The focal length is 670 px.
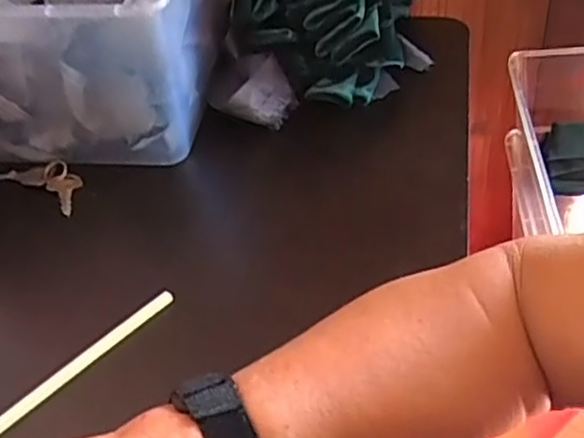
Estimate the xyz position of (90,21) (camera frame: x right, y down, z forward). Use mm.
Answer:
(-125, -124, 437)

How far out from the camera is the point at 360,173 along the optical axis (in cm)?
51.2

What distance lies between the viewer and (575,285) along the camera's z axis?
291mm

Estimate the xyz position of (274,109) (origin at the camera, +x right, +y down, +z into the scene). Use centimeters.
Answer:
(-1.3, -8.9, 55.0)

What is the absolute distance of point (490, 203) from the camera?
985mm

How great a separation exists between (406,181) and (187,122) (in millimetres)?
175

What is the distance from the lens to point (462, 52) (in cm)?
63.2

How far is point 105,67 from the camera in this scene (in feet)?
1.56

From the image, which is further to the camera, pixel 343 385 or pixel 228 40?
pixel 228 40

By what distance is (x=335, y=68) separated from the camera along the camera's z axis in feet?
1.86

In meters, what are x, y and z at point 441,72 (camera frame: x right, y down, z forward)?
(0.135, -0.132, 0.602)

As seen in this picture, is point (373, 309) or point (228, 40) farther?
point (228, 40)

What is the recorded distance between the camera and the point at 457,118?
1.881 ft

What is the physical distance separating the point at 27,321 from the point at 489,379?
38.4 cm

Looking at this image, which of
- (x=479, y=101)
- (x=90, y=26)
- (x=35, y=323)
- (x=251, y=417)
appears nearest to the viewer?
(x=251, y=417)

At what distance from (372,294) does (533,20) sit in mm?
791

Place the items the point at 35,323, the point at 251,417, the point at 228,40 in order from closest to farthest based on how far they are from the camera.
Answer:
1. the point at 251,417
2. the point at 35,323
3. the point at 228,40

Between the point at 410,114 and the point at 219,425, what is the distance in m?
0.36

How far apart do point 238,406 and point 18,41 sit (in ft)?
1.04

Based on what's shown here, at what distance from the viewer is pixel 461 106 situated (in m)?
0.59

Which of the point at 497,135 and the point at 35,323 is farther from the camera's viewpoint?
the point at 497,135

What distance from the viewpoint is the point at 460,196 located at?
494mm

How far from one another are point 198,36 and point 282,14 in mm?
69
